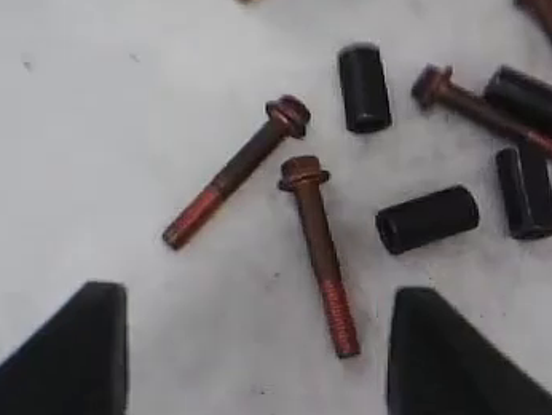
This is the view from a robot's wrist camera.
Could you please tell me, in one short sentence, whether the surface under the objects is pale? Yes, the surface under the objects is pale.
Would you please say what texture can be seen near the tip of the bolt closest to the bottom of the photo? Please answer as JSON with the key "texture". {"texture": "ridged screw threads"}
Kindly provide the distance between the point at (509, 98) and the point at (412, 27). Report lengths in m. 0.056 m
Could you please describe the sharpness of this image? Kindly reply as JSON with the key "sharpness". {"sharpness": "somewhat soft and blurry"}
